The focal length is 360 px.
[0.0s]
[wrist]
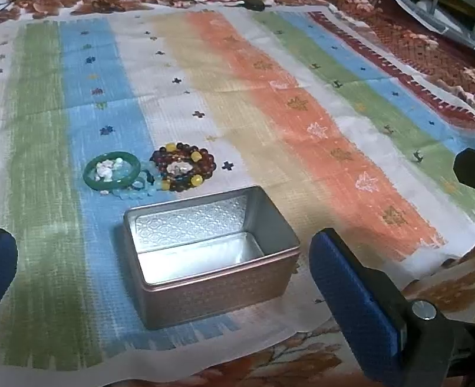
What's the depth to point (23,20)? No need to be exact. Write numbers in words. twenty-eight inches
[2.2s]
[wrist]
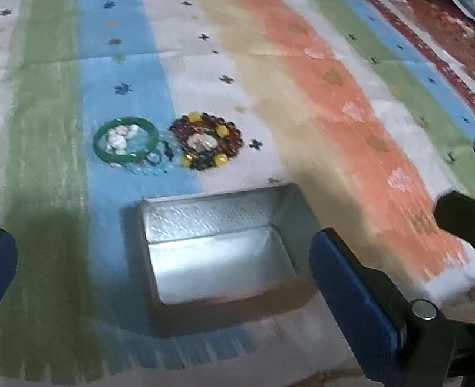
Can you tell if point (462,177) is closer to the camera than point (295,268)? no
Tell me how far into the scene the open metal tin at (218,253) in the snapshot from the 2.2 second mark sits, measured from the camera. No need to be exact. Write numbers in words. thirteen inches
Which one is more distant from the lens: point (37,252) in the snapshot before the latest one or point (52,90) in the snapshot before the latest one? point (52,90) in the snapshot before the latest one
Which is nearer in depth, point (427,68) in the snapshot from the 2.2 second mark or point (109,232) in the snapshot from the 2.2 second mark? point (109,232) in the snapshot from the 2.2 second mark
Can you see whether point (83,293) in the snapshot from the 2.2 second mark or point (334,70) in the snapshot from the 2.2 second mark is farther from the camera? point (334,70) in the snapshot from the 2.2 second mark
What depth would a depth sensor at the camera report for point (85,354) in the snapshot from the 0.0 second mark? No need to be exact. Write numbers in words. ten inches
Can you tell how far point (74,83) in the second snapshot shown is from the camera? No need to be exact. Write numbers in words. sixteen inches
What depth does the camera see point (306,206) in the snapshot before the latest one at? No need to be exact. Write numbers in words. eighteen inches
